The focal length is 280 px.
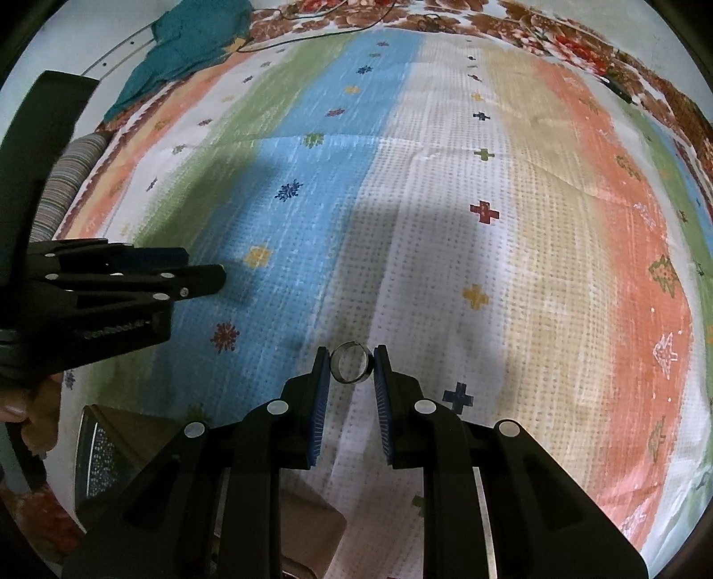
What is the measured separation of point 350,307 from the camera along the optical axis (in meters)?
0.152

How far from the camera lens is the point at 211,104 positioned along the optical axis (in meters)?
0.295

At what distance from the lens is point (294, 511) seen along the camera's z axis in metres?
0.111

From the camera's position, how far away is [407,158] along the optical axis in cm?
18.8

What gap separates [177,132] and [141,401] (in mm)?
346

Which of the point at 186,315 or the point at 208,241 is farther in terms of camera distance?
the point at 208,241

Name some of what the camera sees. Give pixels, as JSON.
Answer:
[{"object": "silver band", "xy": [352, 363]}, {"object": "teal cloth", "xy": [187, 49]}]

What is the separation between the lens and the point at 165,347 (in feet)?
0.516

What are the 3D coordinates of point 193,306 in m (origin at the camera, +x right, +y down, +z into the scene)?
(-0.114, 0.011, 0.168)

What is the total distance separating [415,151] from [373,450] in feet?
0.670

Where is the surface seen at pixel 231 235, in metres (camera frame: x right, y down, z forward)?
(-0.092, -0.042, 0.188)

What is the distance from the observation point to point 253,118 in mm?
252

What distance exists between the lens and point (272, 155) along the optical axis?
0.217m

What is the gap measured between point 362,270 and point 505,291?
8.4cm

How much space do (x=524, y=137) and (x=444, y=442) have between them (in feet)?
0.832

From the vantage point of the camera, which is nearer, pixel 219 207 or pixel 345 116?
pixel 219 207

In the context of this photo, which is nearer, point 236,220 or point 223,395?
point 223,395

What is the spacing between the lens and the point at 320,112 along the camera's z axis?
234 mm
